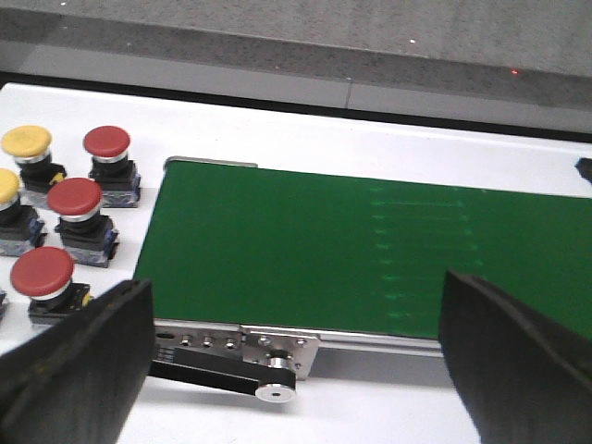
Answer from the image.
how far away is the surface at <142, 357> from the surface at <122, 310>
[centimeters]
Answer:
1.6 cm
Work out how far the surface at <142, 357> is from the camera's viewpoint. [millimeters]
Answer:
100 mm
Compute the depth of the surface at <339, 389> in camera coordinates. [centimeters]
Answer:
34.1 cm
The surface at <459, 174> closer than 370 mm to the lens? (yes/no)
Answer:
no
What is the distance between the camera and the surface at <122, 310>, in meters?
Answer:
0.091 m
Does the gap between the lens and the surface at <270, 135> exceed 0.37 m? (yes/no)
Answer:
yes
